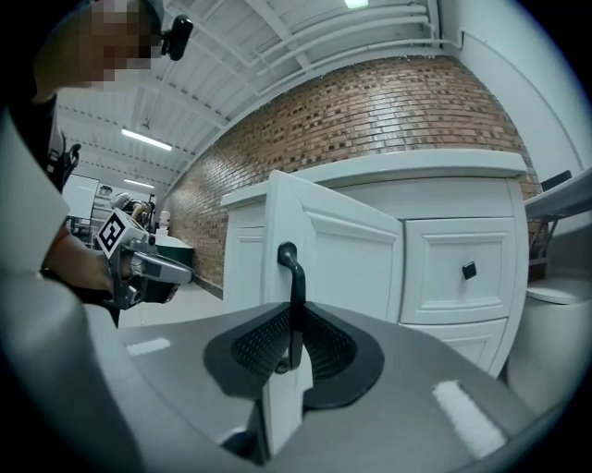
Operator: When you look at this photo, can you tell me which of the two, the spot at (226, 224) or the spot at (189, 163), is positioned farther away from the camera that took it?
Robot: the spot at (189, 163)
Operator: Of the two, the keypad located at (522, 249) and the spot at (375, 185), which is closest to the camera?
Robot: no keypad visible
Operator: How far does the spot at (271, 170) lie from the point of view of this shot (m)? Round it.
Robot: 1.2 m
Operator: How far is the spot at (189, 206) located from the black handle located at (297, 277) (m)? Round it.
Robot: 3.0 m
